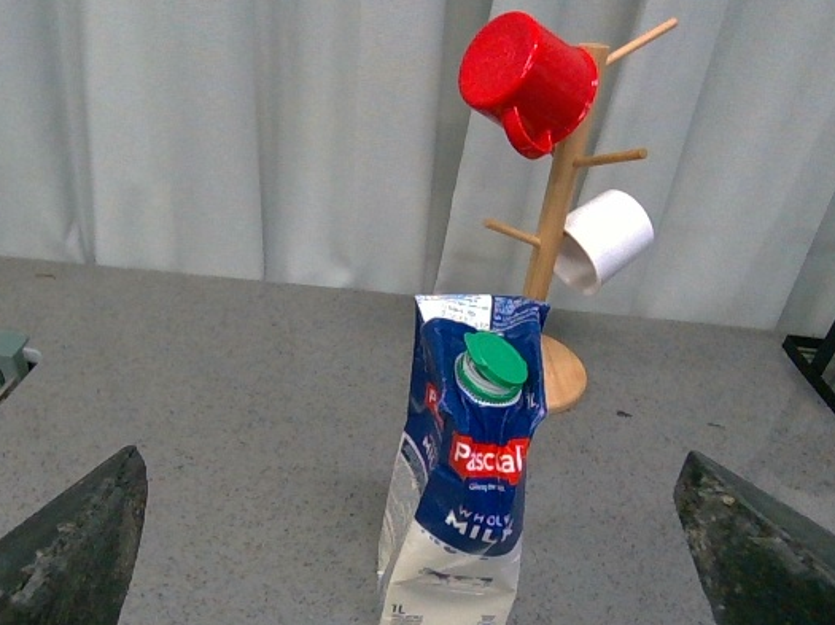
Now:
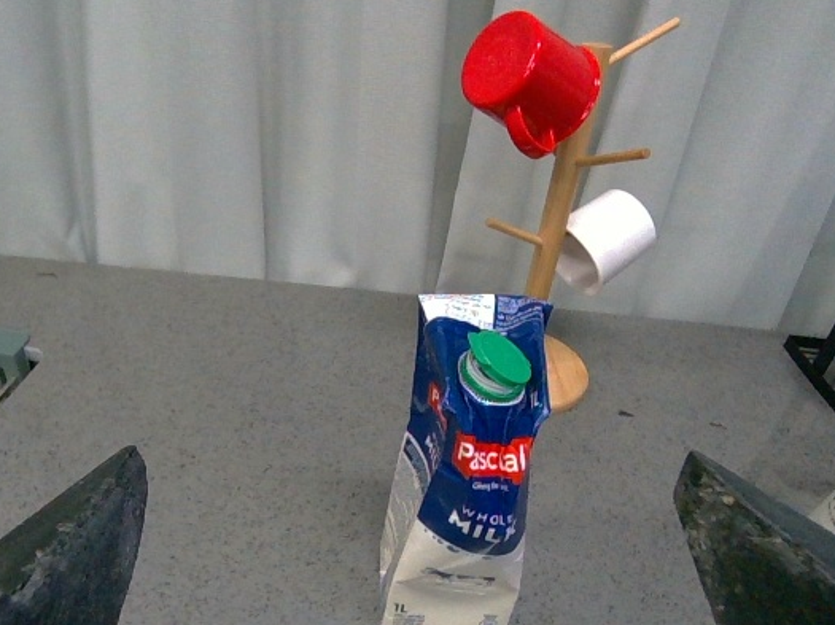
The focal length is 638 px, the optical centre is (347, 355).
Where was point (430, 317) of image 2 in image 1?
[426, 318]
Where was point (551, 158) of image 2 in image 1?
[548, 158]
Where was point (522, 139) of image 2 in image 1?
[519, 139]
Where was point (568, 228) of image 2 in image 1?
[566, 228]
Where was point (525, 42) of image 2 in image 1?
[522, 43]
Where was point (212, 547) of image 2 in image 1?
[210, 548]
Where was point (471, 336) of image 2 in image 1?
[468, 337]
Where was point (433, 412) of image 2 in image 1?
[430, 413]
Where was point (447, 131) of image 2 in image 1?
[445, 131]
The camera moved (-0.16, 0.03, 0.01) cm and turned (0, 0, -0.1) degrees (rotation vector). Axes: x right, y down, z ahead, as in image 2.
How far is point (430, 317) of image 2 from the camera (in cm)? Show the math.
Match in image 1: (426, 318)
Lens distortion: small
Without the rotation = (426, 318) rotated by (0, 0, 0.1) degrees = (426, 318)
Parallax in x = 426 - 430 = -4 px, too small to triangulate
Depth ≈ 30.3 cm
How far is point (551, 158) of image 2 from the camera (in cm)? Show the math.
Match in image 1: (548, 158)
Lens distortion: small
Without the rotation = (548, 158) rotated by (0, 0, 0.1) degrees = (548, 158)
Parallax in x = 548 - 551 = -3 px, too small to triangulate
Depth ≈ 61.8 cm
